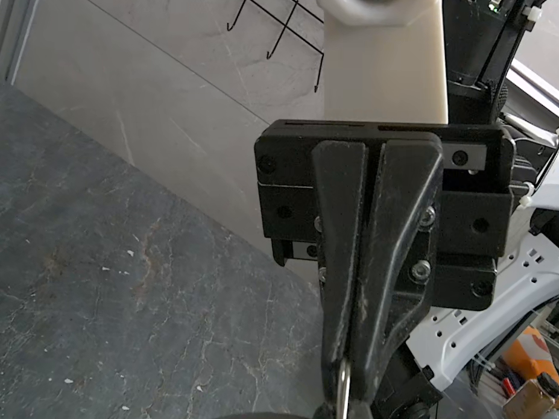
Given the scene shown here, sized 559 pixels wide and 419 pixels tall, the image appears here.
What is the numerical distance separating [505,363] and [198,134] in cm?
78.5

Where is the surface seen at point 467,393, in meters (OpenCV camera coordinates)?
(0.352, 0.320, 0.714)

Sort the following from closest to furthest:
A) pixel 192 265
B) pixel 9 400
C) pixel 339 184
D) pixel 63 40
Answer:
pixel 339 184
pixel 9 400
pixel 192 265
pixel 63 40

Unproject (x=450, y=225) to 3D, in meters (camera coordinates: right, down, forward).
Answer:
(0.069, 0.006, 0.153)

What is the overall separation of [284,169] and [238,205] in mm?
652

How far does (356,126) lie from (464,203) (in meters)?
0.05

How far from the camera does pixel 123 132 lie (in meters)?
0.82

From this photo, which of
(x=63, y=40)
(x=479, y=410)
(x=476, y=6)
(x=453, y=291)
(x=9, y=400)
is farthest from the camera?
(x=63, y=40)

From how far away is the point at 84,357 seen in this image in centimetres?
44.6

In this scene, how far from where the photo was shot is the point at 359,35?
0.14 meters

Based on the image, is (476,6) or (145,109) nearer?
(476,6)

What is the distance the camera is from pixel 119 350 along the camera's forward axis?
1.541 ft

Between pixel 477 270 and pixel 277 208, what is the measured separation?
0.09m

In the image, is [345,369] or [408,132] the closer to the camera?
[345,369]

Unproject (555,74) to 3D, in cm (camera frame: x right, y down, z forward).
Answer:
(44.5, -20.4, 58.7)

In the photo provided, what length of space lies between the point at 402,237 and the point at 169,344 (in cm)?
44.5

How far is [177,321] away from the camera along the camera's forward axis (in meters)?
0.54

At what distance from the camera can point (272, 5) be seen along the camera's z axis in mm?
671

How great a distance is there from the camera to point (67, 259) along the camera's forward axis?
533mm

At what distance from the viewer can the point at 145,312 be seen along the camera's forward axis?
526mm

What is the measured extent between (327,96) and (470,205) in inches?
2.72

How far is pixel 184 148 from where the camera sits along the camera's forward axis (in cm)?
79.9

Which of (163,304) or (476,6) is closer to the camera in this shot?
(476,6)
